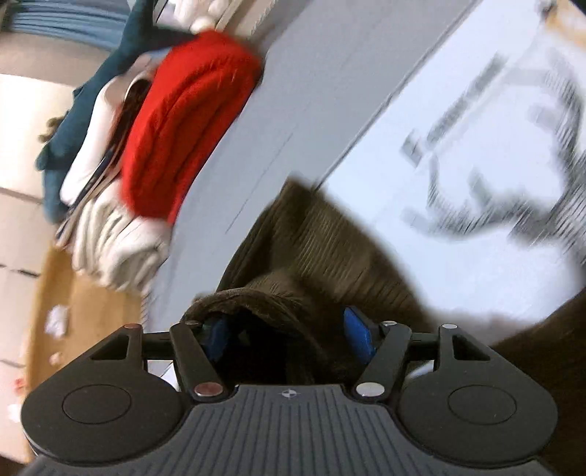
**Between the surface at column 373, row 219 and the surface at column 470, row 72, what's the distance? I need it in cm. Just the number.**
15.2

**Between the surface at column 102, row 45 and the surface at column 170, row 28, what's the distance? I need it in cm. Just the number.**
114.9

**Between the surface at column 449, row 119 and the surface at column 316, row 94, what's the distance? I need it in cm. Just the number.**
22.1

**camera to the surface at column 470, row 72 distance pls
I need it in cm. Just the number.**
15.1

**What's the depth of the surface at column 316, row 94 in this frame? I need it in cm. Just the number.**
33.9

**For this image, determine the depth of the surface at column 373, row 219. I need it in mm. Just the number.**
213

